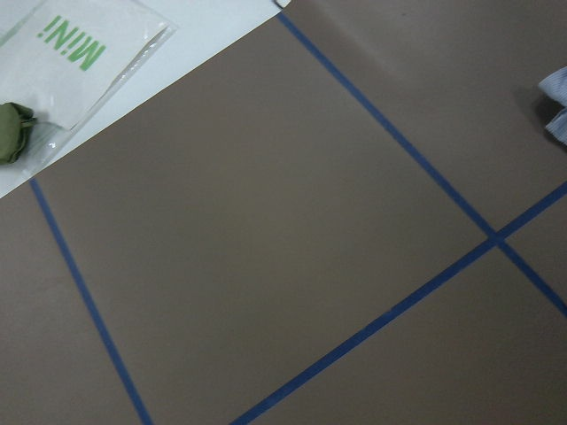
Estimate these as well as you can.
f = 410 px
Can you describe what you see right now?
I see a mostly empty brown surface crossed by dark blue lines, with a clear plastic packet and a dark green object on a white area at the top left, and part of a light blue item at the right edge.

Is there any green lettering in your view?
Yes, there is green lettering on the packet in the top left corner.

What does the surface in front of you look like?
It is a plain brown surface marked with straight dark blue lines.

distance from camera to the plastic bag at (80, 43)? In inches, please. Answer in JSON.
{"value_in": 29.3}

